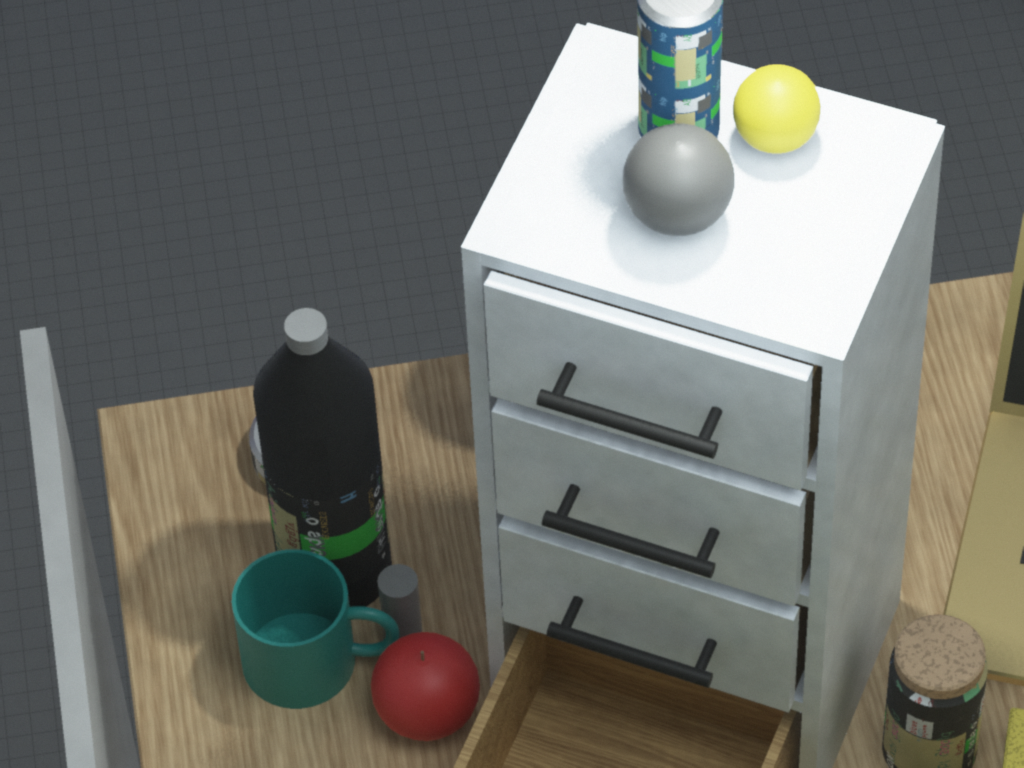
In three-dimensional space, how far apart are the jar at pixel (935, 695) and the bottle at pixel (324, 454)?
about 0.47 m

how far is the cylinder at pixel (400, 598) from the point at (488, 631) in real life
about 0.09 m

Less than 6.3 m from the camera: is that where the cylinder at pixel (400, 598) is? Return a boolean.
true

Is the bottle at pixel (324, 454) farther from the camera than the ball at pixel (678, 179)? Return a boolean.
true

